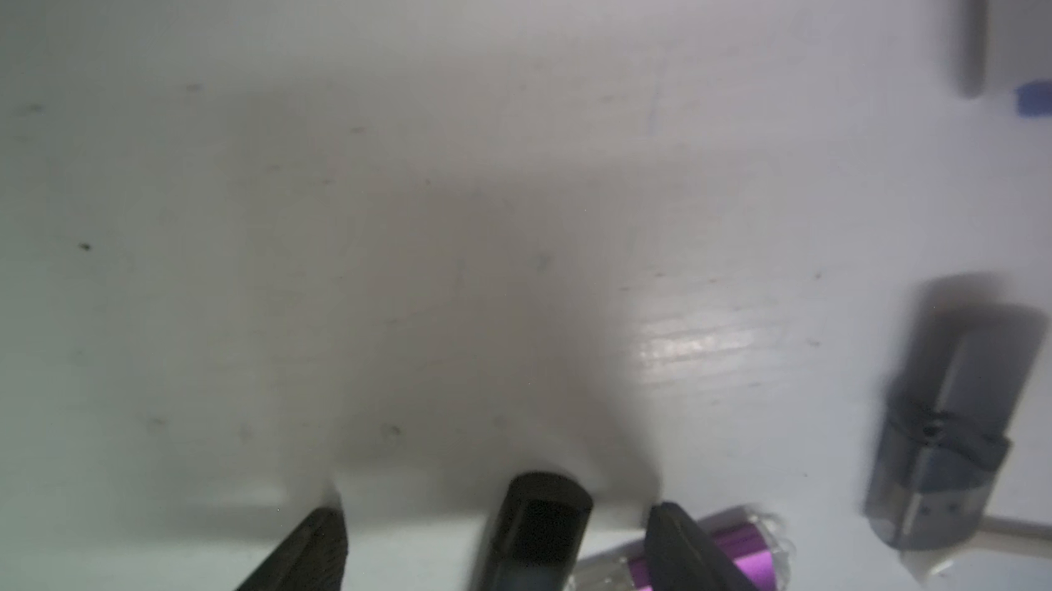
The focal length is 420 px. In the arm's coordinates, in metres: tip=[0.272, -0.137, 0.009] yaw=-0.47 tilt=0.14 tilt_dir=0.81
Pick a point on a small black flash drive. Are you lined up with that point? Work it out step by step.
Small black flash drive: pixel (528, 566)
Where the gripper would land: (502, 525)
Gap right in the image ≈ 0.005 m
Gap up in the image ≈ -0.001 m
Image right, in the arm's axes = (cos(yaw), sin(yaw)) = (cos(-0.47), sin(-0.47)) = (0.892, -0.453)
Image up, in the arm's axes = (-sin(yaw), cos(yaw)) = (0.453, 0.892)
Move = gap right × image right + gap up × image up = 0.005 × (0.892, -0.453) + (-0.001) × (0.453, 0.892) = (0.004, -0.003) m
Target = tip + move = (0.272, -0.137) + (0.004, -0.003) = (0.276, -0.140) m
Distance to move = √(0.004² + (-0.003)²) = 0.005 m
Lined up (within 0.02 m)? 0.005 < 0.02, so yes
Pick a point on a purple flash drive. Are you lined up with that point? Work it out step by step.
Purple flash drive: pixel (745, 550)
Where the gripper would land: (502, 525)
Gap right in the image ≈ 0.054 m
Gap up in the image ≈ -0.003 m
Image right, in the arm's axes = (cos(yaw), sin(yaw)) = (cos(-0.47), sin(-0.47)) = (0.892, -0.453)
Image up, in the arm's axes = (-sin(yaw), cos(yaw)) = (0.453, 0.892)
Move = gap right × image right + gap up × image up = 0.054 × (0.892, -0.453) + (-0.003) × (0.453, 0.892) = (0.047, -0.027) m
Target = tip + move = (0.272, -0.137) + (0.047, -0.027) = (0.319, -0.164) m
Distance to move = √(0.047² + (-0.027)²) = 0.054 m
Lined up (within 0.02 m)? 0.054 ≥ 0.02, so no
